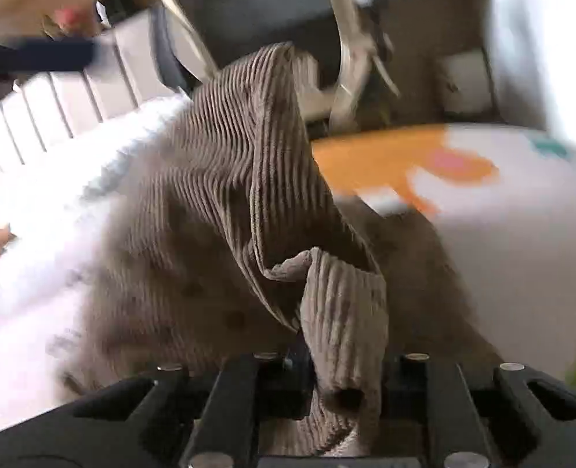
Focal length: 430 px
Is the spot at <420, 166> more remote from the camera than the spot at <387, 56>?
no
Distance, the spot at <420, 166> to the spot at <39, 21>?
Best guess: 253.2 centimetres.
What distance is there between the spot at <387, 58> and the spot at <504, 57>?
The distance is about 69.4 centimetres.
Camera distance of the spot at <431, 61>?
176.1 centimetres, roughly.
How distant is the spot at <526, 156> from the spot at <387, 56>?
83.5 centimetres or so.
